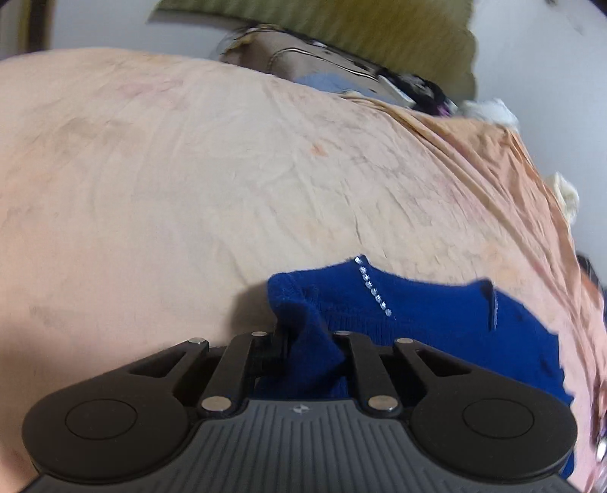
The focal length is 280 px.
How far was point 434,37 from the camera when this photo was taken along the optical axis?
3.617 feet

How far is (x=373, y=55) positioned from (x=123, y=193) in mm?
1456

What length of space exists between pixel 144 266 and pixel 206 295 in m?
0.039

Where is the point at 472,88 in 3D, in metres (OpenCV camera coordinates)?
(1.236, -1.188, 1.523)

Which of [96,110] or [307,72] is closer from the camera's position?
[96,110]

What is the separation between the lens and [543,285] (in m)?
0.384

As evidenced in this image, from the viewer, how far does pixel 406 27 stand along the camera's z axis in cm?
102.1

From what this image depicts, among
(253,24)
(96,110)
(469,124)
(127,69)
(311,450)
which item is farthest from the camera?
(253,24)

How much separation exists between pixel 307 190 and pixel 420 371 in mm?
195

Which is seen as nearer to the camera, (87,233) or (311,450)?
(311,450)

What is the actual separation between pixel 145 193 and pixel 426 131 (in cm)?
50.2

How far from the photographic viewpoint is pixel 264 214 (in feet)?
0.669

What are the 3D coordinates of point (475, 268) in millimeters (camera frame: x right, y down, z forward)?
(207, 18, 295)

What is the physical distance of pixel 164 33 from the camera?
750 millimetres

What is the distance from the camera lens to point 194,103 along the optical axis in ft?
0.846

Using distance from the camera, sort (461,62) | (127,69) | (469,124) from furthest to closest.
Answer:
(461,62)
(469,124)
(127,69)

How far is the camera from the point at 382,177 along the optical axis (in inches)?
12.63

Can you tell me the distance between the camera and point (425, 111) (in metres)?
0.878

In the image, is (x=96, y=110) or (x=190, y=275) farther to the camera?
(x=96, y=110)

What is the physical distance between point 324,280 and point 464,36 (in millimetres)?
1888

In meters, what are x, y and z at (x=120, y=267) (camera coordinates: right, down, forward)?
(-0.100, 0.008, 0.134)

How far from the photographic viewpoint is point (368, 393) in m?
0.063

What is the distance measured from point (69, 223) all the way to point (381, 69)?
114.6cm
